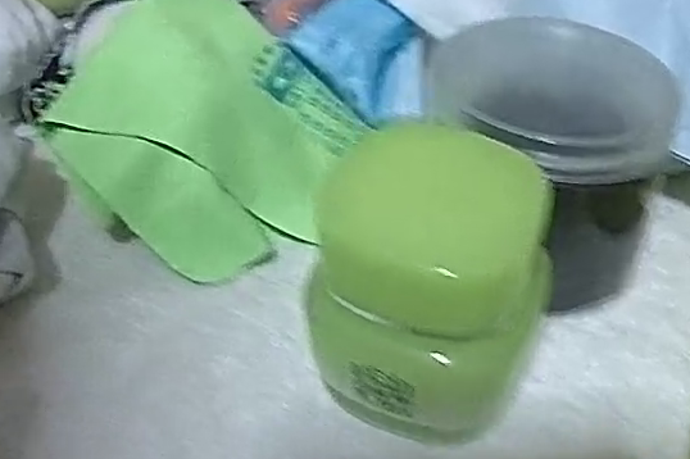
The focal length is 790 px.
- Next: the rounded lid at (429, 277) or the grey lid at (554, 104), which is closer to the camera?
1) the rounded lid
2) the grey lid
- 1
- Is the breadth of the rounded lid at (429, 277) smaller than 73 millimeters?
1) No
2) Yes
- 2
